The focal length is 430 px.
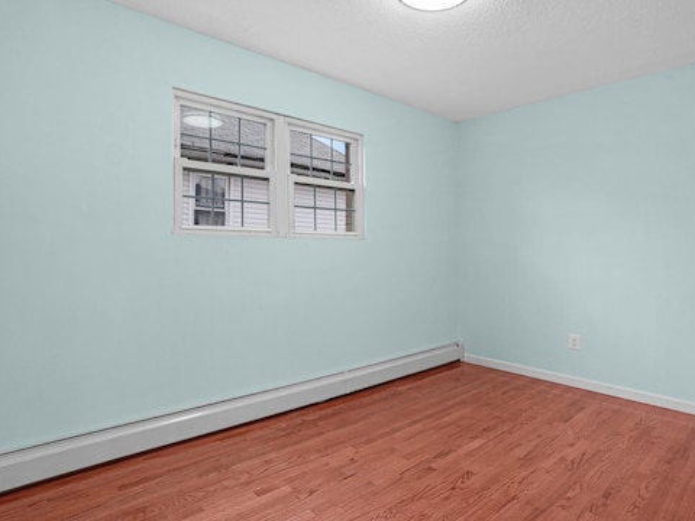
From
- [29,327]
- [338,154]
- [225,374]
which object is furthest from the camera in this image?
[338,154]

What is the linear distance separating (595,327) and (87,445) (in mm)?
3603

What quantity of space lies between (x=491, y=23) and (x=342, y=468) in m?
2.71

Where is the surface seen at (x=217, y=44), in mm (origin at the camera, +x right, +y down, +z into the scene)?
(-834, -1421, 2929)

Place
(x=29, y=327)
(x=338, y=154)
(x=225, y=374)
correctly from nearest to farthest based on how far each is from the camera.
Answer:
(x=29, y=327), (x=225, y=374), (x=338, y=154)

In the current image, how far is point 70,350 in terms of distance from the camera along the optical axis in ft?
7.98

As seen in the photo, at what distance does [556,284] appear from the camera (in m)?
3.68

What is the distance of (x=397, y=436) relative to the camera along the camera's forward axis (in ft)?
8.87

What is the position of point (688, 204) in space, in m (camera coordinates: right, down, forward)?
(2.47, -0.40, 2.87)

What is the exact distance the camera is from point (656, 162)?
3.03 metres

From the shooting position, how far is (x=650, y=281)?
3.07 meters

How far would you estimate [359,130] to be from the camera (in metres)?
3.71

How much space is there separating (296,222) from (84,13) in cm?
172

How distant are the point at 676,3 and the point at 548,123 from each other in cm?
155

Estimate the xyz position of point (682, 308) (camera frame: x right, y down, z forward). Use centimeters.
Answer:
(245, 36, 290)

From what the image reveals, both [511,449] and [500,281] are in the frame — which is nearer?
[511,449]

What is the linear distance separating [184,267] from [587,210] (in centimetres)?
315

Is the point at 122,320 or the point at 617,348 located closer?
the point at 122,320

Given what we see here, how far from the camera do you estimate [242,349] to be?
9.96ft

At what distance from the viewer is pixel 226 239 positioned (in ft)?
9.76

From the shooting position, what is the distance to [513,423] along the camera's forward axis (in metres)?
2.82

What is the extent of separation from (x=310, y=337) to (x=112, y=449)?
4.60 feet
